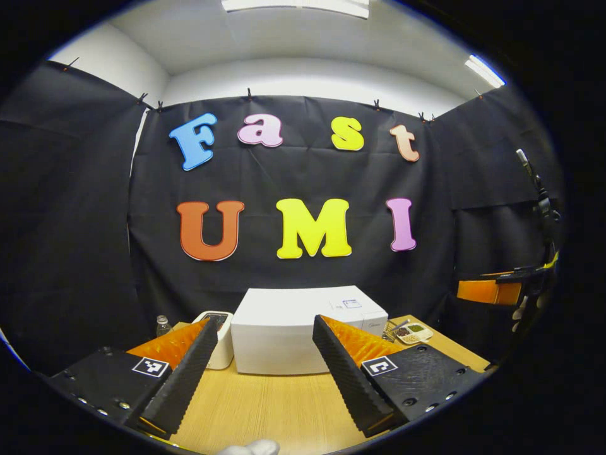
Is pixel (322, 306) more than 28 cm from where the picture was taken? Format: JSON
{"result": true}
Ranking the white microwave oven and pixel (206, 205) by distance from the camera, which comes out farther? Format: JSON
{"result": "pixel (206, 205)"}
